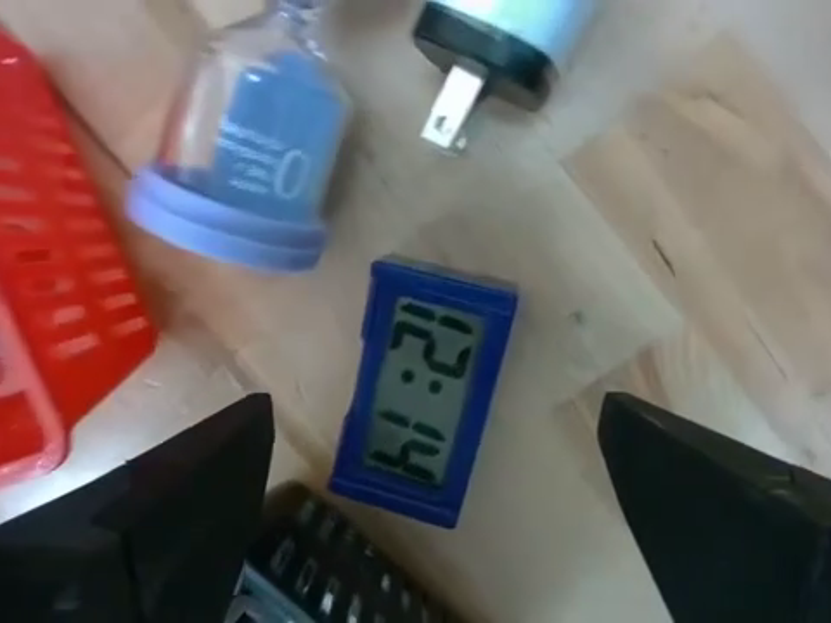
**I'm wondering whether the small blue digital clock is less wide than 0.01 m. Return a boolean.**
False

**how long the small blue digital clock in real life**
0.061 m.

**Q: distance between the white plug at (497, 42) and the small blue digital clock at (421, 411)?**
0.080 m.

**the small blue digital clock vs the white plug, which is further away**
The small blue digital clock.

